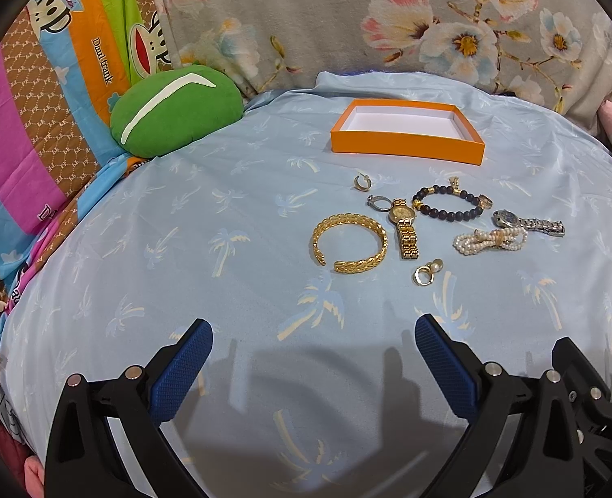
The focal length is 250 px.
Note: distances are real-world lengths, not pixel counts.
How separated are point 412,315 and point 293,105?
528 mm

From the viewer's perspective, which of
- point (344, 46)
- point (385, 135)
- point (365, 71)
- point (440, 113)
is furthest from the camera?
point (365, 71)

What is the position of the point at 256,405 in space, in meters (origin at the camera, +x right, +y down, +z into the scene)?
(-0.028, 0.086, 0.116)

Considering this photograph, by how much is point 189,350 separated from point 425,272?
5.97 inches

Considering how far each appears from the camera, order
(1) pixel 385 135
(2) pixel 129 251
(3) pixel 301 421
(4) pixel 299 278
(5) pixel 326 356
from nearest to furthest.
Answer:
(3) pixel 301 421, (5) pixel 326 356, (4) pixel 299 278, (2) pixel 129 251, (1) pixel 385 135

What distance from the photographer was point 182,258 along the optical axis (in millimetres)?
212

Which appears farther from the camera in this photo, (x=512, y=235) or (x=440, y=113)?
(x=440, y=113)

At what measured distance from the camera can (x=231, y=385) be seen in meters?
0.126

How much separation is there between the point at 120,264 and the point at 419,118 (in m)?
0.522

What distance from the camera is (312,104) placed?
0.495 meters

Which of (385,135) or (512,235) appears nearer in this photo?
(512,235)

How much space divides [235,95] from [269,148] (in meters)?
0.339

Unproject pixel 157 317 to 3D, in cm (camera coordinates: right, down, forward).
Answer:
(-11.7, 5.4, 16.7)

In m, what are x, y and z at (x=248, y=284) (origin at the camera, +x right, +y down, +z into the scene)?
(-0.043, 0.026, 0.179)

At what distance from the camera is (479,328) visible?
4.79 inches

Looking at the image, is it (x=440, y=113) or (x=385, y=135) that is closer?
(x=385, y=135)

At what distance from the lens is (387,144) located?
28.2cm

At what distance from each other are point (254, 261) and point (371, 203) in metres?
0.117

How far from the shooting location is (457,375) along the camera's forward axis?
68 mm

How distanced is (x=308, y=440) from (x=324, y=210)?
0.185 meters

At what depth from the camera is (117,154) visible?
1.466 feet

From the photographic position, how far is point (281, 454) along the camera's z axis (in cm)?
9.4

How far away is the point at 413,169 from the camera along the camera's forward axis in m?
0.262
